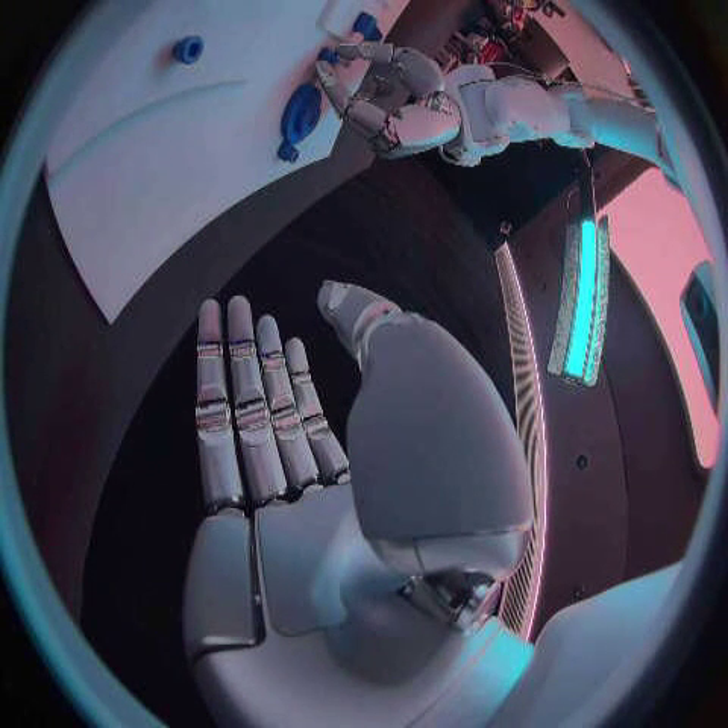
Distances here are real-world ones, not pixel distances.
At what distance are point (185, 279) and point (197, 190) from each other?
0.093 m

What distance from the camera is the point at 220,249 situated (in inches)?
8.40

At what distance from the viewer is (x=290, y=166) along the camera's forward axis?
0.230 meters

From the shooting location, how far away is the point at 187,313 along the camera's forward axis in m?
0.204

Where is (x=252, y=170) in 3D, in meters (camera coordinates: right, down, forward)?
(-0.117, -0.167, 0.168)

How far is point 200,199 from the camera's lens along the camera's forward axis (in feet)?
0.415

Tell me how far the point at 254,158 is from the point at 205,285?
0.145 m

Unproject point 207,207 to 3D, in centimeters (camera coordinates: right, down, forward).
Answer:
(-14.4, -11.7, 13.9)

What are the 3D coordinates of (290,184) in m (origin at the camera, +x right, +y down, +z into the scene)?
(-0.115, -0.236, 0.280)

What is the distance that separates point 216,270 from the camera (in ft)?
0.747

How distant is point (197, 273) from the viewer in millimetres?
191

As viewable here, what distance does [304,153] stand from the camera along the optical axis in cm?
23.9

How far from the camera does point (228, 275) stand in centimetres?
26.4

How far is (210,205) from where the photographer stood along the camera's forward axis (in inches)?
5.60
